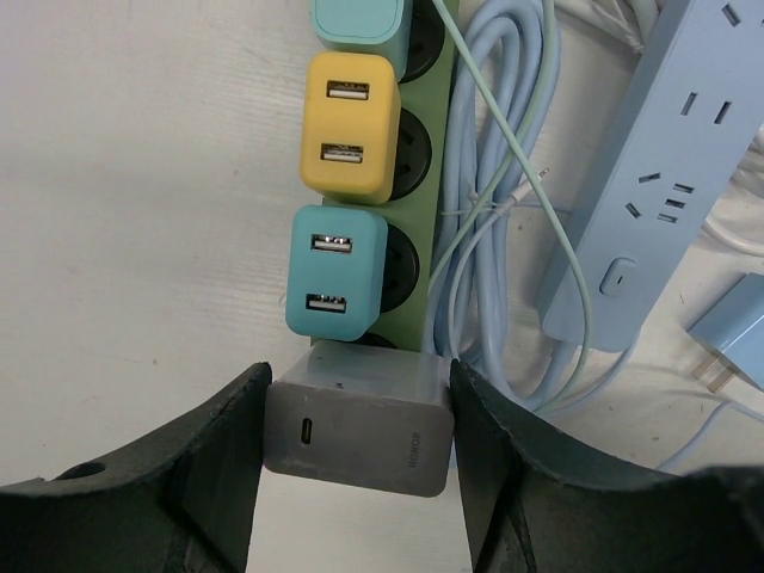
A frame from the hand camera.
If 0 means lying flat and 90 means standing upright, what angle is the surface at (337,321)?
approx. 6 degrees

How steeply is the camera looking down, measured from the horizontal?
approx. 76 degrees

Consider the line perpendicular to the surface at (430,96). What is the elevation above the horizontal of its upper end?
approx. 84 degrees

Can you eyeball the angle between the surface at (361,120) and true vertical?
approx. 83 degrees

